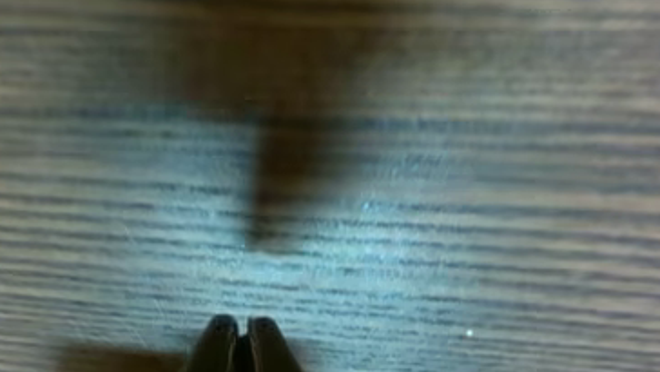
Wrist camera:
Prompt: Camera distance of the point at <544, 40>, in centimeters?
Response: Maybe 9.2 cm.

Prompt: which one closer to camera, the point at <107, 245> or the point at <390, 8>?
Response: I'd say the point at <390, 8>.

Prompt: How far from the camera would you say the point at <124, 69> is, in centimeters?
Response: 9.2 cm.

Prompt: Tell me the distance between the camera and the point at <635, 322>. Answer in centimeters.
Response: About 11.9 cm from the camera.

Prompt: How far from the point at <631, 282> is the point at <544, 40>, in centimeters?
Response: Roughly 4.9 cm in a straight line.

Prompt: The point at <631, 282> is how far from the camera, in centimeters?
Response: Roughly 11.5 cm.

